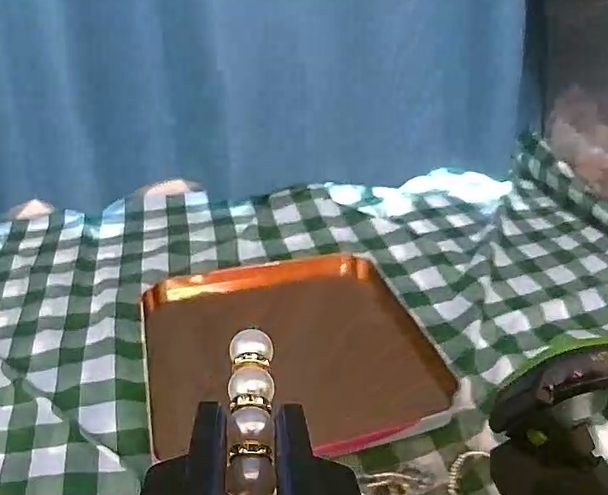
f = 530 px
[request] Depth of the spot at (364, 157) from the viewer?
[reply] 71.2 cm
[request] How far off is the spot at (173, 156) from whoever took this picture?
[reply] 72.1 cm
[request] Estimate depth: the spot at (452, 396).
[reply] 40.9 cm
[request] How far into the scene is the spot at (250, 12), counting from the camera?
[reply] 58.4 cm
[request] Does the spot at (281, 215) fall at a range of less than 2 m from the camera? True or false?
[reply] true
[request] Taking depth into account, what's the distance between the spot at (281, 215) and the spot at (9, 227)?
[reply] 40.1 cm
